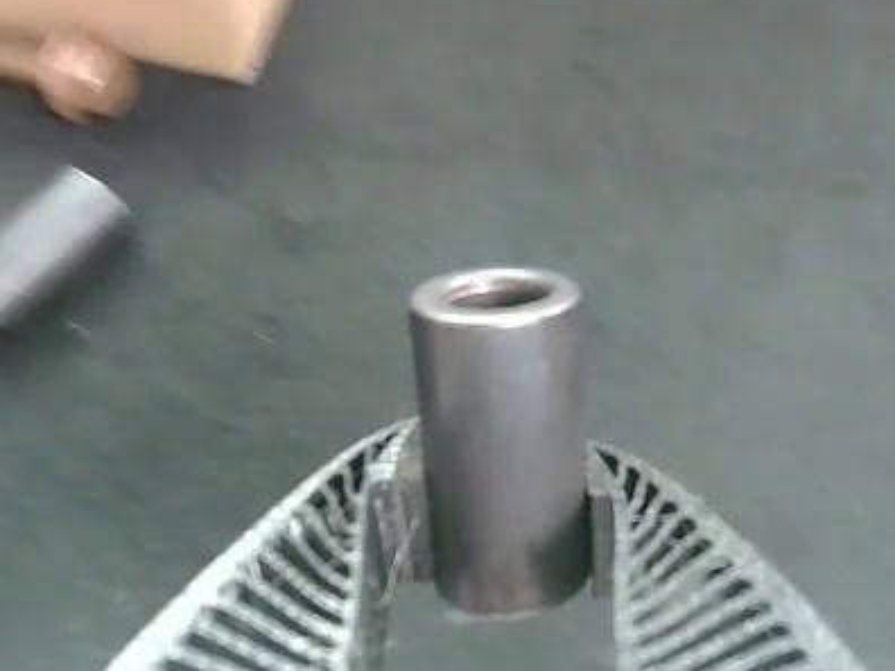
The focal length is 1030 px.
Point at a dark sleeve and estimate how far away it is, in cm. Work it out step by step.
Position in the image: (498, 423)
Edges: (494, 270), (506, 615)
Apparent span = √((506 − 494)² + (615 − 270)²) = 345 px
Actual span ≈ 3.9 cm
Distance = focal length × actual span ÷ apparent span = 1030 × 3.9 ÷ 345 = 11.6 cm
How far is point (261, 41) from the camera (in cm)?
25.9
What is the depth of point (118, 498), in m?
0.21
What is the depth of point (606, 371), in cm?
22.8
